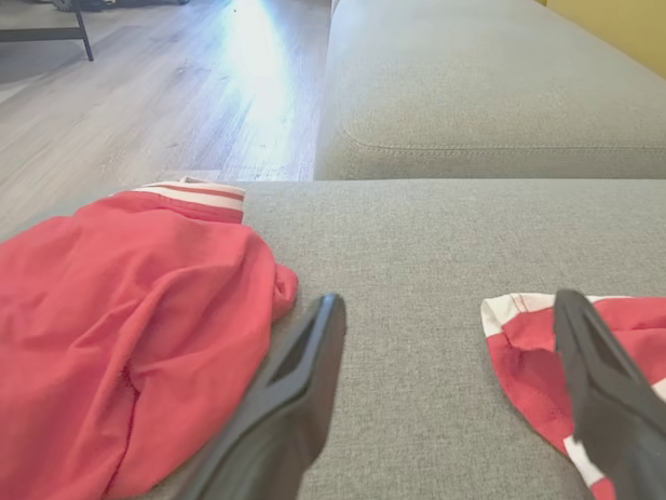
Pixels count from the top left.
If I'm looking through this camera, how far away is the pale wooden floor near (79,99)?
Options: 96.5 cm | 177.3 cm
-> 177.3 cm
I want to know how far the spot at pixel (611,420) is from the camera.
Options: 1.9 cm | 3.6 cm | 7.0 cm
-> 7.0 cm
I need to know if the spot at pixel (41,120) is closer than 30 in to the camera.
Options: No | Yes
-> No
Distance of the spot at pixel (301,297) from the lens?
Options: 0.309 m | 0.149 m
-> 0.309 m
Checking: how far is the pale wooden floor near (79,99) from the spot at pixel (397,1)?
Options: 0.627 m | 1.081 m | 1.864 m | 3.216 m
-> 1.081 m
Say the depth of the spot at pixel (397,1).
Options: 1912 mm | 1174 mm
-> 1174 mm
